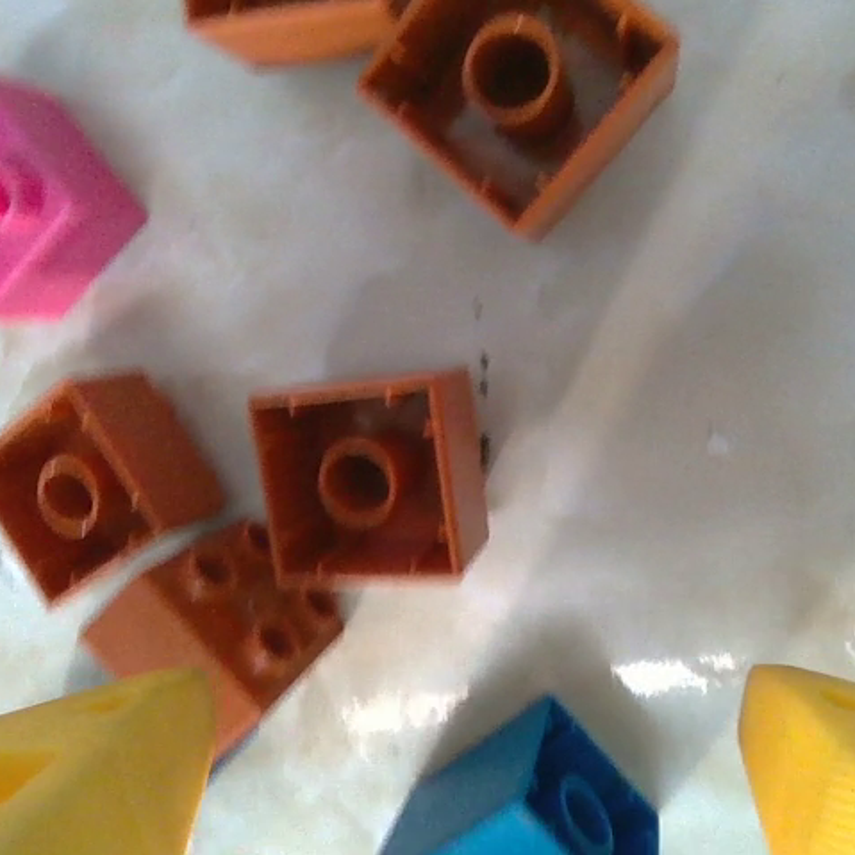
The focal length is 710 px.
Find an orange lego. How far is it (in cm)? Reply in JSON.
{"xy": [99, 472], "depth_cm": 12.3}
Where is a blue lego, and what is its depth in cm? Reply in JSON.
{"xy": [534, 793], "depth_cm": 11.1}
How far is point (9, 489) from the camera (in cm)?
12.9
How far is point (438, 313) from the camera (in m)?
0.12
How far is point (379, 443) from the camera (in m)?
0.11
